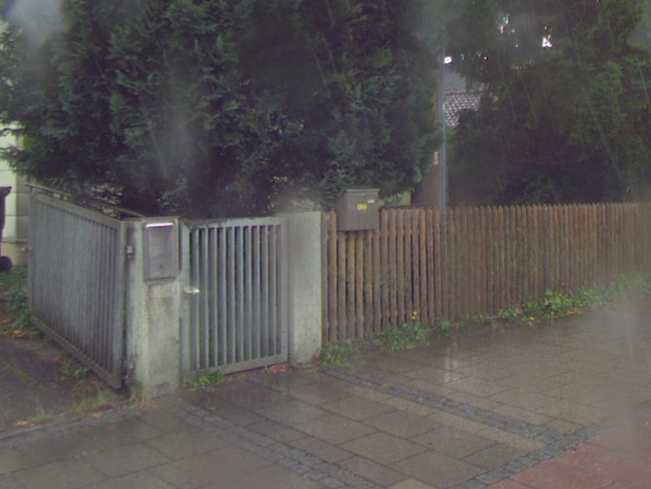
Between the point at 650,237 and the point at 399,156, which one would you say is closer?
the point at 399,156

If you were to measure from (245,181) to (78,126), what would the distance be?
144 centimetres

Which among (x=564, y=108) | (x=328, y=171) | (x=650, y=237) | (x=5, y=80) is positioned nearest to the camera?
(x=328, y=171)

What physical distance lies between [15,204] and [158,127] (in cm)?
432

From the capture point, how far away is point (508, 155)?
14747 mm

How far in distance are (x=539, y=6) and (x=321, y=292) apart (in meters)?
6.86

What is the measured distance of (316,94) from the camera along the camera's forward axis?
247 inches

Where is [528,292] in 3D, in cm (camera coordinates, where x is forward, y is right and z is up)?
(799, 199, -44)

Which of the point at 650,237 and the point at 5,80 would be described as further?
the point at 650,237

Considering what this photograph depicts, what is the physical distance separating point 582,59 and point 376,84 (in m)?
5.59

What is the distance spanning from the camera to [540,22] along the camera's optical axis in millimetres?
12511

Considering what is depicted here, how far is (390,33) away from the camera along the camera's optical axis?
20.6ft

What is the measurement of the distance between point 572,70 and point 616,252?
9.05 feet

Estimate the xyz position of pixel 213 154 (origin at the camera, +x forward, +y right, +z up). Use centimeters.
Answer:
(682, -97, 75)

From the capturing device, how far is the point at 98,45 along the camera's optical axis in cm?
589

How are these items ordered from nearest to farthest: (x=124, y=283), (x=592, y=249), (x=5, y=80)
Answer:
(x=124, y=283)
(x=5, y=80)
(x=592, y=249)

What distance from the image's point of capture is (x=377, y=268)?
6.46 m

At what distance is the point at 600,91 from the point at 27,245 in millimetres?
7353

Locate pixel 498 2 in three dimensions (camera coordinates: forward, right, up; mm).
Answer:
(10650, 2334, 3153)

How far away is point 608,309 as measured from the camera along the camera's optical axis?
862 centimetres

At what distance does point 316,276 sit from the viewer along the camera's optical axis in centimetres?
717

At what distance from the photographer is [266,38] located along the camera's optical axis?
18.1 ft

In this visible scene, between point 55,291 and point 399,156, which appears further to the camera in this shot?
point 399,156
